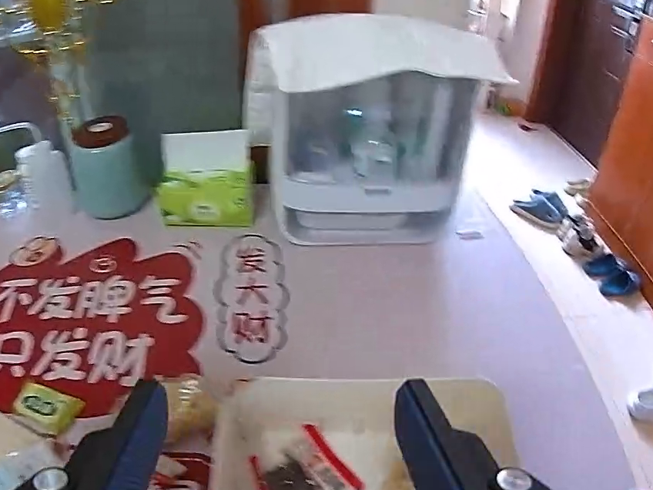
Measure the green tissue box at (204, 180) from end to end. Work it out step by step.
True size ~ 13.7 cm
Edges: (204, 132), (204, 225)
Apparent size = 225 - 132 = 93 px
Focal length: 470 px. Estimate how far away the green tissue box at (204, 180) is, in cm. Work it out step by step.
Depth = focal length * true size / apparent size = 470 * 13.7 / 93 = 69.2 cm
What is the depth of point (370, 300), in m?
0.574
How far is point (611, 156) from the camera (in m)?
1.725
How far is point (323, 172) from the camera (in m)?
0.571
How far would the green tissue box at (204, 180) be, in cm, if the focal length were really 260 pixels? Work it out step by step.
Depth = focal length * true size / apparent size = 260 * 13.7 / 93 = 38.3 cm
